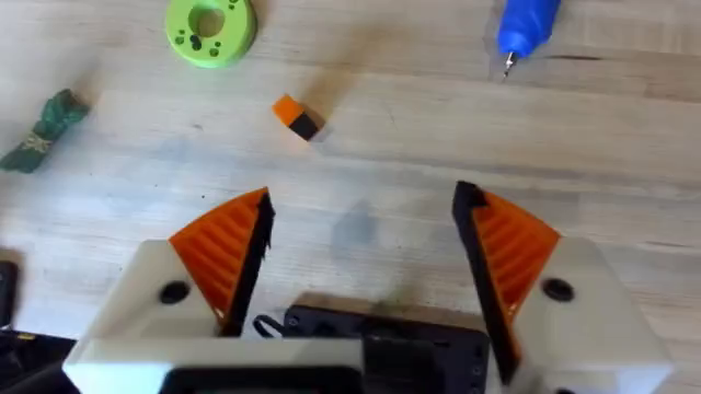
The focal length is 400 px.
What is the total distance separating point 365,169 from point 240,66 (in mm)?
178

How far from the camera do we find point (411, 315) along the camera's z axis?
40.9cm

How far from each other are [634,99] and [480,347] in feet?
0.976

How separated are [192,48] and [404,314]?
35.4 cm

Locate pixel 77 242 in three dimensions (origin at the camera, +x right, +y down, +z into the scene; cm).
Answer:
(-30.3, 5.5, 43.6)

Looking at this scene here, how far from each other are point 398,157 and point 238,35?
0.690 ft

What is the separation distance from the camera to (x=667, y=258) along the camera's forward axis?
0.397 metres

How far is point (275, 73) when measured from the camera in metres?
0.436

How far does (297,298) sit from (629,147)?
1.223ft

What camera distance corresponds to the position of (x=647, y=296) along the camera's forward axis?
39.6cm

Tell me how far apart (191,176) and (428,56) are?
286 mm

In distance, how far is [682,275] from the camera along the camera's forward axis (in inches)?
15.56

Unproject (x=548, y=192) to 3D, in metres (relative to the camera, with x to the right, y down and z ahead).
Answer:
(0.196, 0.000, 0.409)

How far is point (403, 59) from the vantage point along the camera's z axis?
1.405 ft

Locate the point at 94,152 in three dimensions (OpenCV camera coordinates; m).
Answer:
(-0.287, -0.043, 0.442)

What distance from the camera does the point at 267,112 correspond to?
17.06 inches

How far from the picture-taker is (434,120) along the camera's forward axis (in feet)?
1.383

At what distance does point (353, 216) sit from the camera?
1.377 ft
